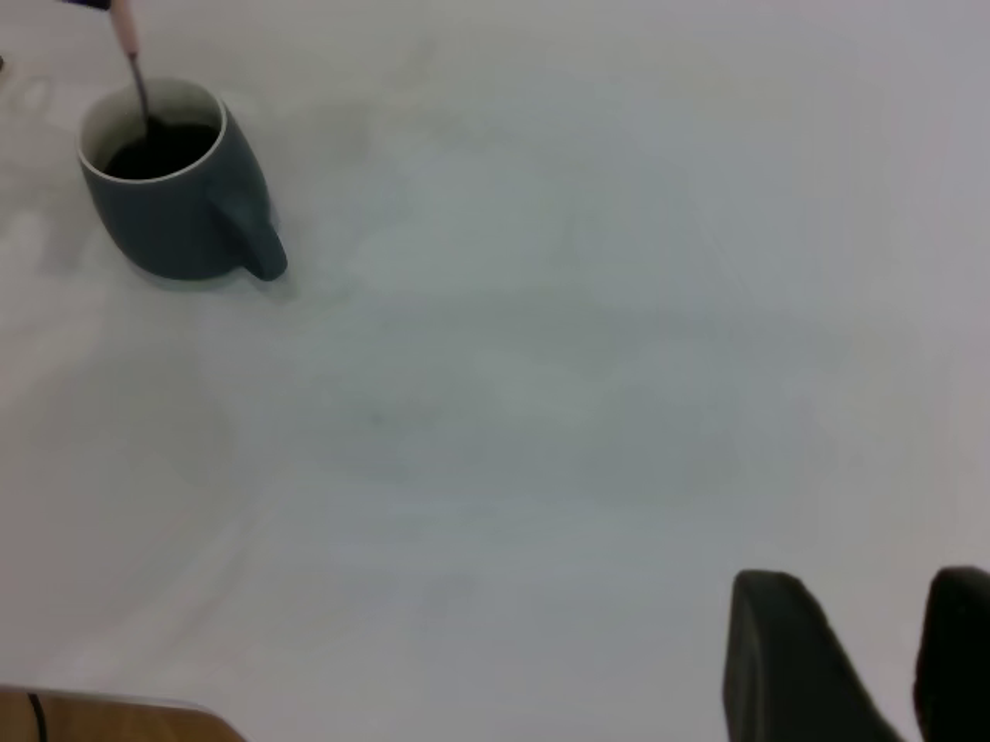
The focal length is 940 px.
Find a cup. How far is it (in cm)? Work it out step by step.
Location: (170, 224)
Opposite edges: (103, 219), (256, 162)
Size in pixels = √((256 - 103)² + (219 - 162)²) = 163 px
Actual size ≈ 9.1 cm
Distance = focal length × actual size / size in pixels = 940 × 9.1 / 163 = 52.5 cm
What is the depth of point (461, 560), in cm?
49.0
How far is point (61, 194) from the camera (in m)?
0.61
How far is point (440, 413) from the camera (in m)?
0.53
